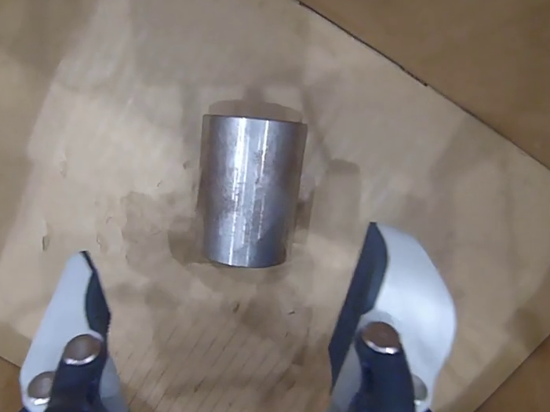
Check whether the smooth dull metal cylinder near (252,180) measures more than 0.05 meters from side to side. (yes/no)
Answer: No
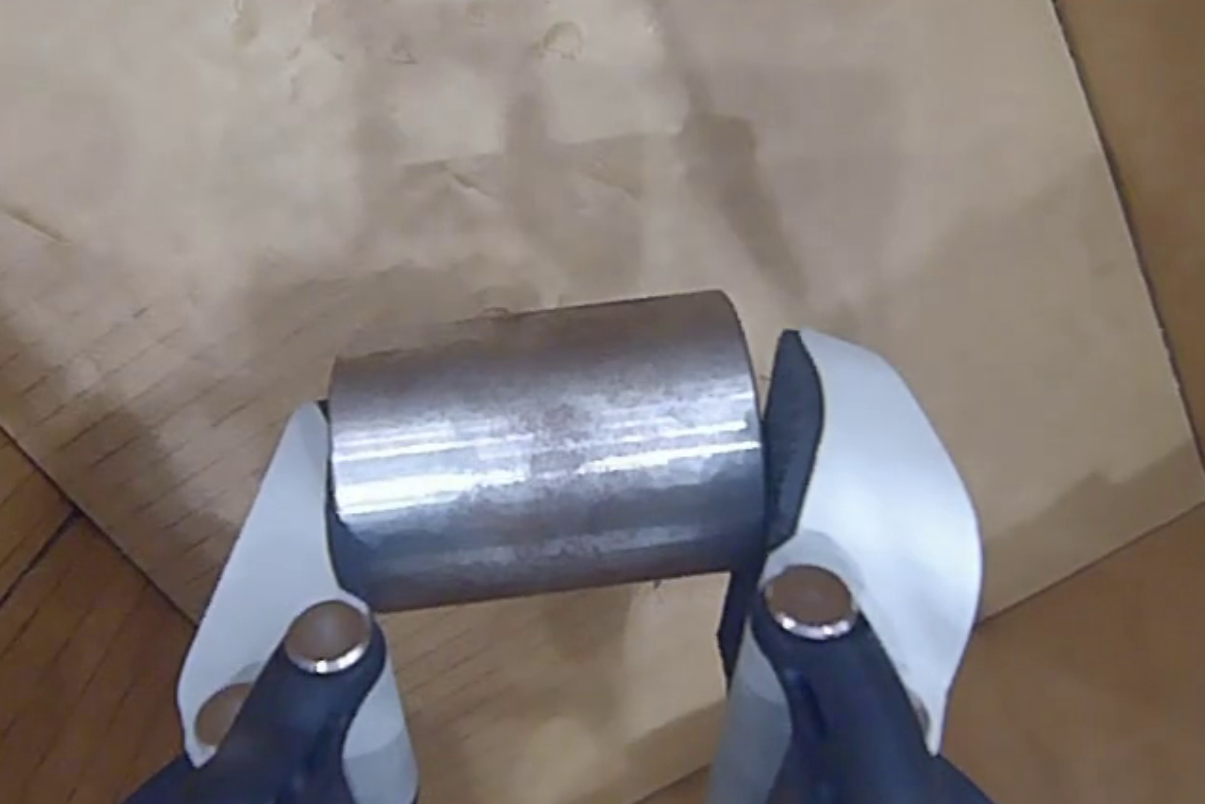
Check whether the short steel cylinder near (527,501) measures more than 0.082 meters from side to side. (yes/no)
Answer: No
